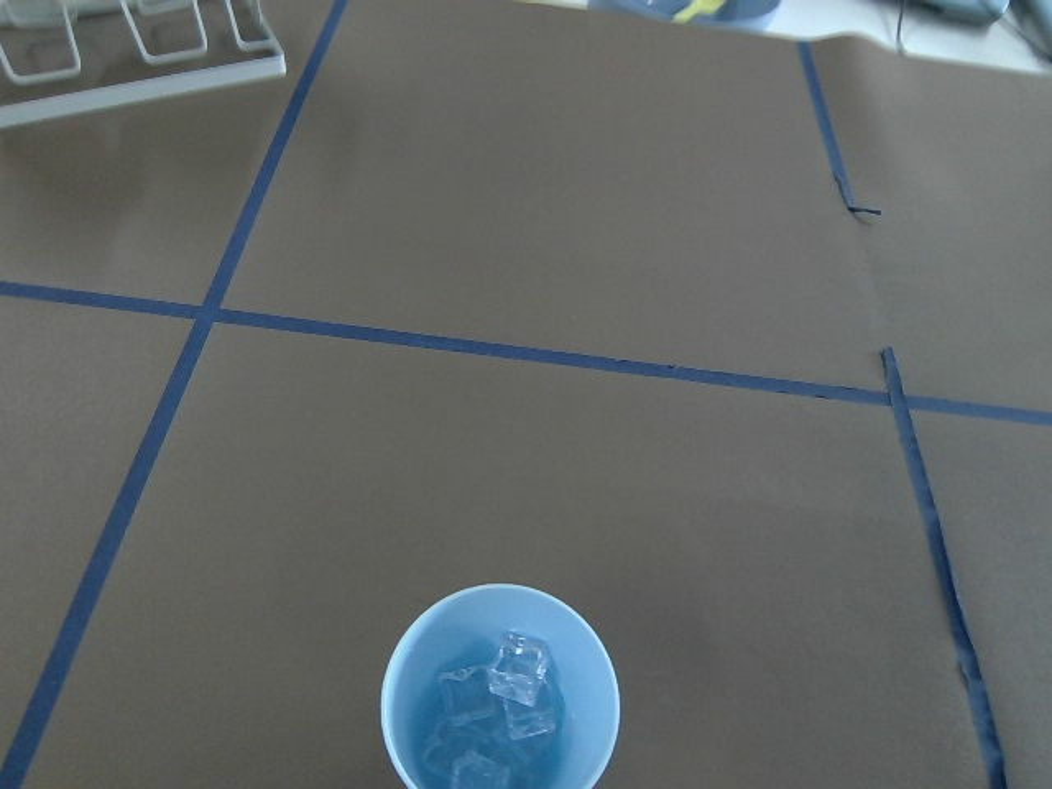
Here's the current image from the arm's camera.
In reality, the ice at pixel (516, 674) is 1.9 cm wide.
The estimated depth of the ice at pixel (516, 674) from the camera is 28.9 cm.
